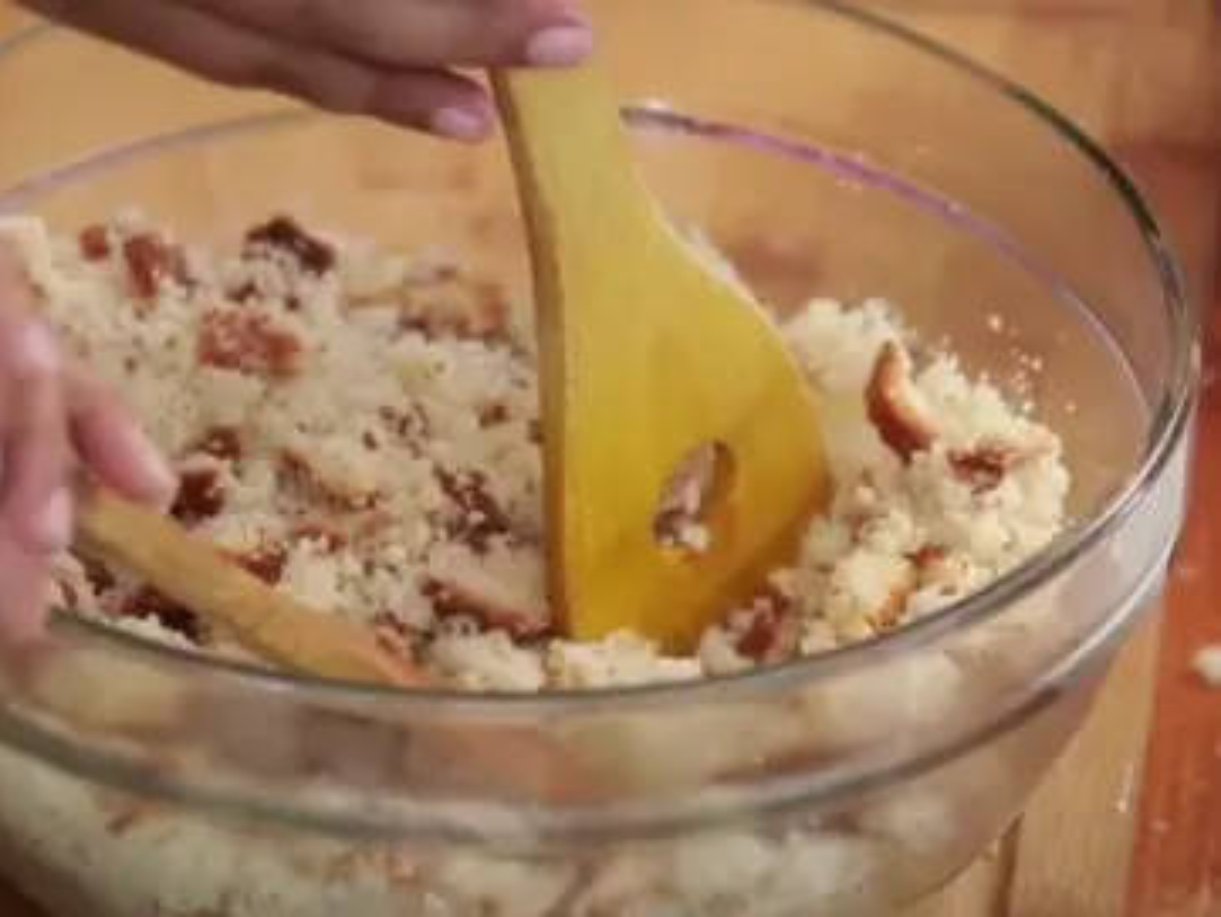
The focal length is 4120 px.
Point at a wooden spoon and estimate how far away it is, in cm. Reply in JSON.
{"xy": [651, 384], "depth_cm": 80.5}
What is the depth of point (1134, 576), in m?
0.75
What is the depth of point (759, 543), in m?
0.82
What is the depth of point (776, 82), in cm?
93.2
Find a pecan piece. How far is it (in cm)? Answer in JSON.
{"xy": [485, 593], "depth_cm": 81.2}
